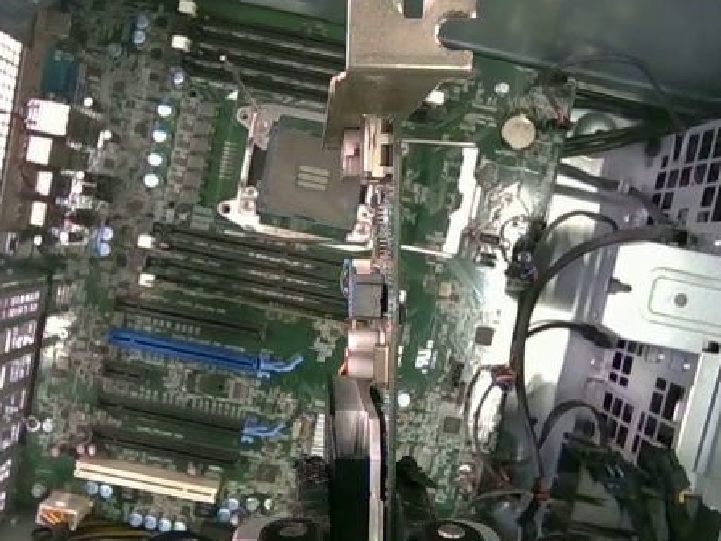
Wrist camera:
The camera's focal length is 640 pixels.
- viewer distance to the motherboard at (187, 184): 37.2 cm
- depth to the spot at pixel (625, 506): 32.0 cm
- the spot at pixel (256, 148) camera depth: 37.2 cm
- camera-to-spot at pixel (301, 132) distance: 37.4 cm
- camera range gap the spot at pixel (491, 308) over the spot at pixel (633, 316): 7.7 cm
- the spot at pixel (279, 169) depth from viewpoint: 37.4 cm
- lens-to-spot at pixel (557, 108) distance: 37.5 cm
